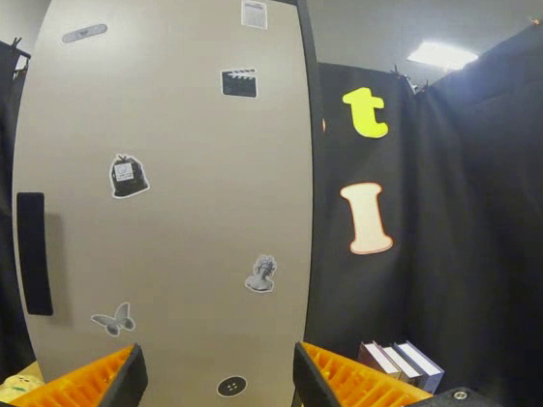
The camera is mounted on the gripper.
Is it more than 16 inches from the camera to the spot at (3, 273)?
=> yes
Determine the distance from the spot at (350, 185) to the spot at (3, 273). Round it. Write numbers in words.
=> fifty-two inches
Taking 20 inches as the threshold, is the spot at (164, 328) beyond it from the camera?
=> no
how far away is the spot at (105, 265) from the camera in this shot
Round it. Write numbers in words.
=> eleven inches
